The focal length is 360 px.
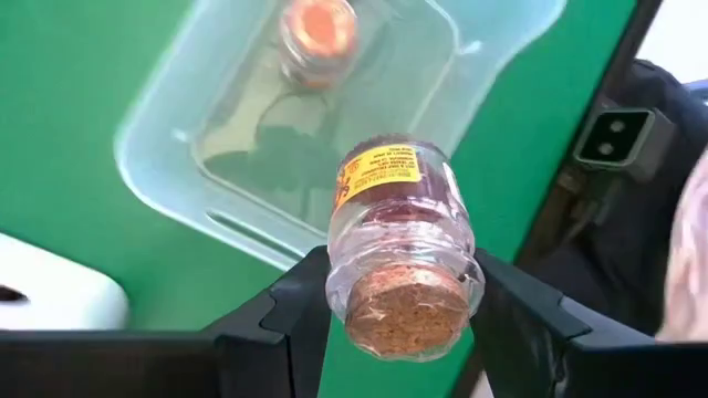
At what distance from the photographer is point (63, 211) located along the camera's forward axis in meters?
0.204

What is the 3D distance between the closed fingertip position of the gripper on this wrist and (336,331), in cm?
17.4

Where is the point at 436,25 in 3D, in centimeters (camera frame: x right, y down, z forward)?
(5.4, -12.1, 24.4)

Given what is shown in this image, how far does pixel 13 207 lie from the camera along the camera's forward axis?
0.197 m

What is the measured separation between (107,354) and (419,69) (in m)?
0.246

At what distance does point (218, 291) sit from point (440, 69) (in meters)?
0.215

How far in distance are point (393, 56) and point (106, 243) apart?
0.215 m

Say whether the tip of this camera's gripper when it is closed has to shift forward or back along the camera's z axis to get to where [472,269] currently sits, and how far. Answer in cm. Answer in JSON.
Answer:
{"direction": "back", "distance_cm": 2.9}

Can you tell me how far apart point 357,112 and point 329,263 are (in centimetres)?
16.7

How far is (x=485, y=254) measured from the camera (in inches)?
3.65

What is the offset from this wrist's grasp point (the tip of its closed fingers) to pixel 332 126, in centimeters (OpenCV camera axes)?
(-2.6, -6.9, 12.7)

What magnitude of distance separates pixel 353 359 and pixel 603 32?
1.072 feet

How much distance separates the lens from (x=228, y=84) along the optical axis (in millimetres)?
216

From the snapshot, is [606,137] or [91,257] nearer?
[91,257]

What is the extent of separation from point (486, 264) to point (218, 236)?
0.612 ft

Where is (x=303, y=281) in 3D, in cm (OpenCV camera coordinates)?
(-1.2, 1.7, 7.8)

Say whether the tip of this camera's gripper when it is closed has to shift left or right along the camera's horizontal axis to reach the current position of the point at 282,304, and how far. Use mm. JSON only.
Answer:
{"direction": "left", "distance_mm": 24}

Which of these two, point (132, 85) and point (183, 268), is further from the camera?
point (183, 268)

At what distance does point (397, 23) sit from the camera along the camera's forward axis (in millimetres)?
237

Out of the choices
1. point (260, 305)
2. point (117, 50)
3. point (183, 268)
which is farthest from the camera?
point (183, 268)

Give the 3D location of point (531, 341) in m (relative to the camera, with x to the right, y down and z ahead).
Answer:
(0.030, 0.024, 0.062)

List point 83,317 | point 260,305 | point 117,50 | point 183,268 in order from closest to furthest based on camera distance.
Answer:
point 260,305 → point 83,317 → point 117,50 → point 183,268

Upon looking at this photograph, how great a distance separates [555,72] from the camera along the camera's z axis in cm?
27.9

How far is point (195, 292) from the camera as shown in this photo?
0.231m

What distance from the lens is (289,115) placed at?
0.228 metres

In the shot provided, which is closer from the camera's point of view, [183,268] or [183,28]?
[183,28]

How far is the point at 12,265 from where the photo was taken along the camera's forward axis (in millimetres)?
177
